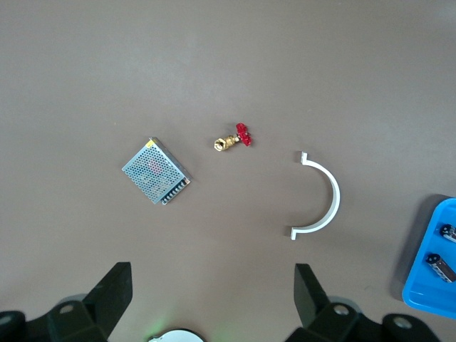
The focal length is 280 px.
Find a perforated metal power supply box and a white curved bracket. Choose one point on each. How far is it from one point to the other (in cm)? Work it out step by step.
Perforated metal power supply box: pixel (154, 170), depth ≈ 61.6 cm
White curved bracket: pixel (326, 219), depth ≈ 60.9 cm
Difference across the image ≈ 39.7 cm
Depth difference = 61.6 - 60.9 = 0.7 cm
Total distance = √(difference across the image² + depth difference²) = √(39.7² + 0.7²) = 39.7 cm
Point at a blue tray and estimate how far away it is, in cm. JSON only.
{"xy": [426, 292], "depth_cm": 63.7}
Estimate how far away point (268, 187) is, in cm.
63.0
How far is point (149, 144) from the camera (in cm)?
60.0
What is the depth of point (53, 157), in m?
0.668
